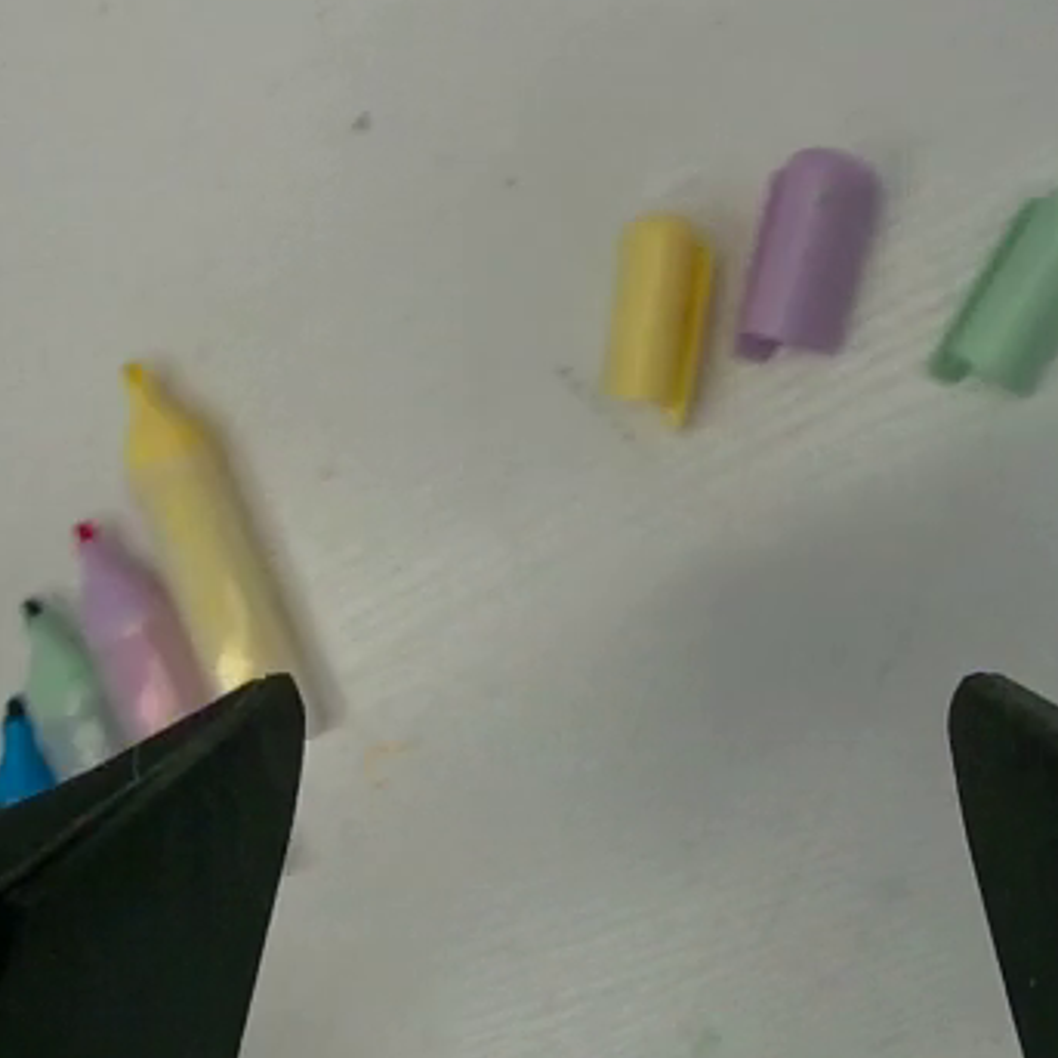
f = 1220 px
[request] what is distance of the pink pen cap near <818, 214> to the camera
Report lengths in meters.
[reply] I'd say 0.24 m.
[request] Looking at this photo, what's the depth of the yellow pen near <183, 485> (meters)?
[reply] Around 0.29 m.
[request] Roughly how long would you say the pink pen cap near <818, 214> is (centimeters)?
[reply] It comes to about 4 cm.
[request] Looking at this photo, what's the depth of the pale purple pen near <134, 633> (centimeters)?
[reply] 30 cm or so.
